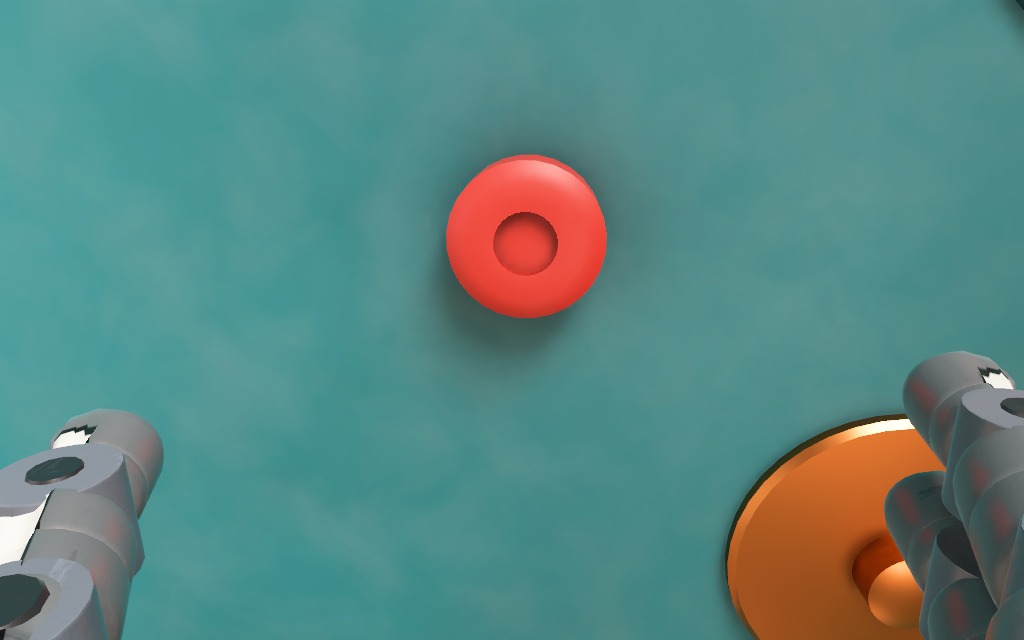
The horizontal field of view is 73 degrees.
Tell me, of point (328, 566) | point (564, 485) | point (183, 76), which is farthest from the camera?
point (328, 566)

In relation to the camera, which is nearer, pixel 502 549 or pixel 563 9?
pixel 563 9

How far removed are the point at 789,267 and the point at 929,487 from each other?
0.556 feet

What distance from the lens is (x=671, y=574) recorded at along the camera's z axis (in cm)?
32.7

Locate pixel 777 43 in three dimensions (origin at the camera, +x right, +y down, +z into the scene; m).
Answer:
(0.097, -0.101, 0.251)

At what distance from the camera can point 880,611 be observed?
0.967ft

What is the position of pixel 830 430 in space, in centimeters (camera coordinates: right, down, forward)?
(13.7, 4.8, 29.8)

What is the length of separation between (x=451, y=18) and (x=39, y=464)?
207 mm

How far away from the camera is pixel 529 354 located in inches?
11.63

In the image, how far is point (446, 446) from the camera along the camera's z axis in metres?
0.312

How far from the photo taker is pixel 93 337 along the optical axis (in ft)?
1.000

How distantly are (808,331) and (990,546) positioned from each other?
0.221 m

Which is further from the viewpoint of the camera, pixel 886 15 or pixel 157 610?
pixel 157 610

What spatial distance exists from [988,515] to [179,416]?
314 millimetres

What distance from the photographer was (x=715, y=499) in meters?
0.313

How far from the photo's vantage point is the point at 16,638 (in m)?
0.070

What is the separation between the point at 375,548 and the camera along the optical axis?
332 mm

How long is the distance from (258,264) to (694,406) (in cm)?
19.5

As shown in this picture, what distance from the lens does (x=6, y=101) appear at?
27.4 centimetres

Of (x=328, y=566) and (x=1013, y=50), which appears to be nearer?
(x=1013, y=50)

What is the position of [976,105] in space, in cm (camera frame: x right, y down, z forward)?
(17.1, -7.9, 25.4)

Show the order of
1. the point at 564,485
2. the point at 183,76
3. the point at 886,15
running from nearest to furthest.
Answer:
the point at 886,15
the point at 183,76
the point at 564,485

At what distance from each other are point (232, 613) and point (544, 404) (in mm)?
198
